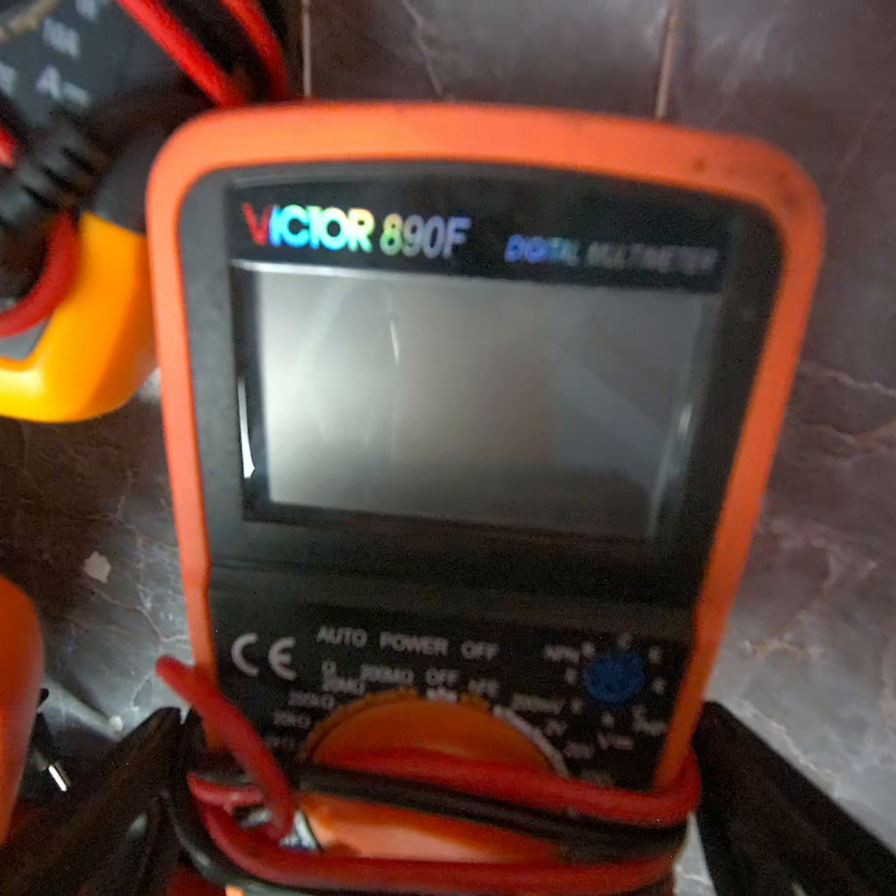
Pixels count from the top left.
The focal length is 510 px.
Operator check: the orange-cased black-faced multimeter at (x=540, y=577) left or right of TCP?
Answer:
Confirmed: right.
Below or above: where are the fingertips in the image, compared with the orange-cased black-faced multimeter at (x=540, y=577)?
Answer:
In the image, the fingertips are below the orange-cased black-faced multimeter at (x=540, y=577).
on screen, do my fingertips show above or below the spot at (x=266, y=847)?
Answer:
The fingertips appear above the spot at (x=266, y=847) in the photo.
